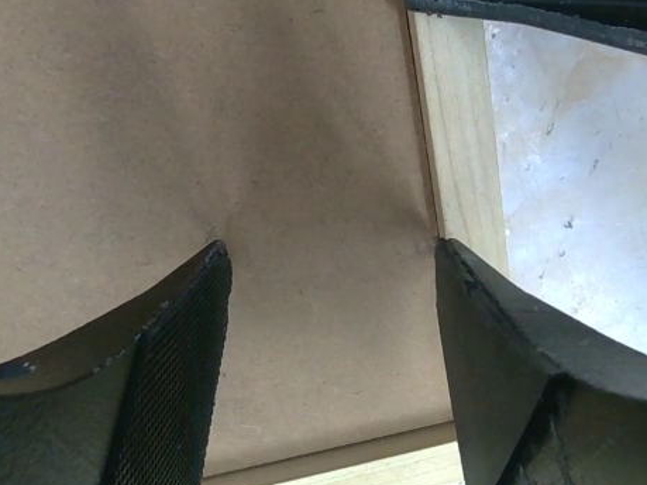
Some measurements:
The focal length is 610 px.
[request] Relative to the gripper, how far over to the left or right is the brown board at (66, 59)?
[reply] Best guess: 6.0 cm to the left.
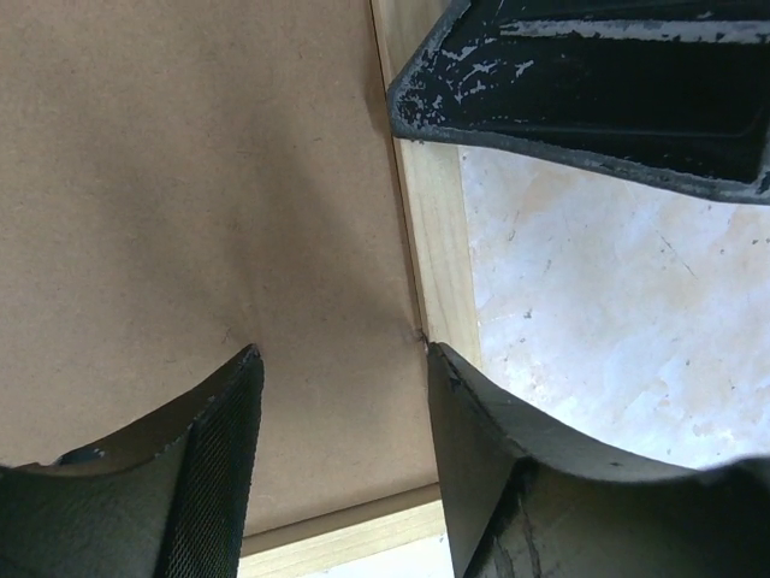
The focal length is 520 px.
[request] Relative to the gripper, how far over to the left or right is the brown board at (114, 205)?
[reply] Best guess: 6.0 cm to the left.
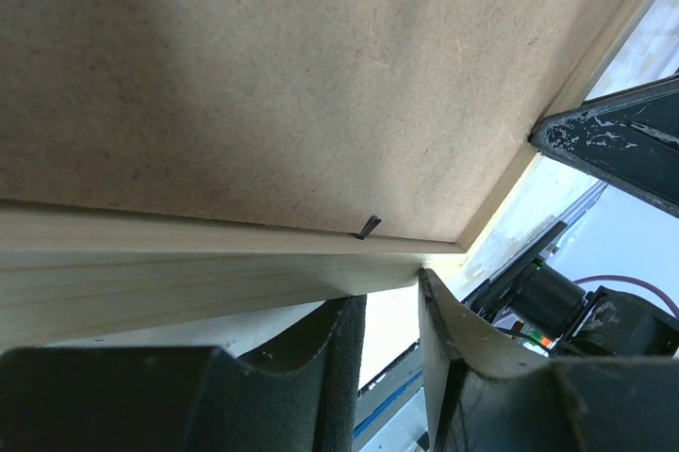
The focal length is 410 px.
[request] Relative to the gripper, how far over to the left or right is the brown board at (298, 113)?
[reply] Best guess: 1.6 cm to the left.
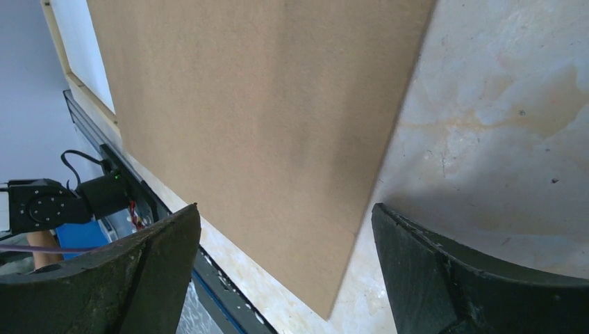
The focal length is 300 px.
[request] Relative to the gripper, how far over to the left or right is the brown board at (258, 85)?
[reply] Best guess: 1.7 cm to the left.
